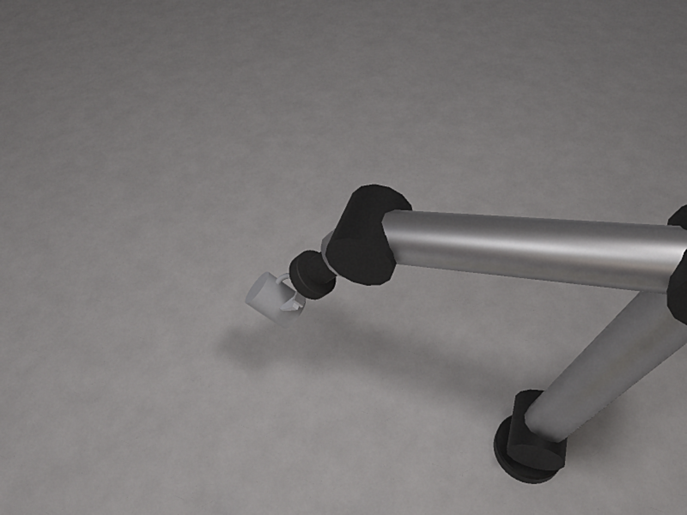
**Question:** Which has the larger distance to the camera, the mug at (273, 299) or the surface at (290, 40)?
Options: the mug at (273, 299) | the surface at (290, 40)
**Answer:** the surface at (290, 40)

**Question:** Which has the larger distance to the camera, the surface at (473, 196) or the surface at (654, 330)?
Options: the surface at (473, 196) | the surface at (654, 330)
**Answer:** the surface at (473, 196)

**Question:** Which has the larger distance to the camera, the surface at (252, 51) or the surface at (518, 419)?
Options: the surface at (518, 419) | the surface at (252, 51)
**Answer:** the surface at (252, 51)

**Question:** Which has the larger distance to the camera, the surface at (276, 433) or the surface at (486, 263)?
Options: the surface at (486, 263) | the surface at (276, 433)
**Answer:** the surface at (276, 433)

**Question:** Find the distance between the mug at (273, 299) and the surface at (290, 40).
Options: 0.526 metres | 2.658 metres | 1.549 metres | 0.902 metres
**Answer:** 1.549 metres

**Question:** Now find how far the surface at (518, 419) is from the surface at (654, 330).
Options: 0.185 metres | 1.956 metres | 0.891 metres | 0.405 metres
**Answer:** 0.405 metres

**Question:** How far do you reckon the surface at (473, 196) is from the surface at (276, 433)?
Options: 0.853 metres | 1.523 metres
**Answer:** 0.853 metres

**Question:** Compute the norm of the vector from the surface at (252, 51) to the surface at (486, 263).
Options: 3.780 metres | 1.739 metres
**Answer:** 1.739 metres

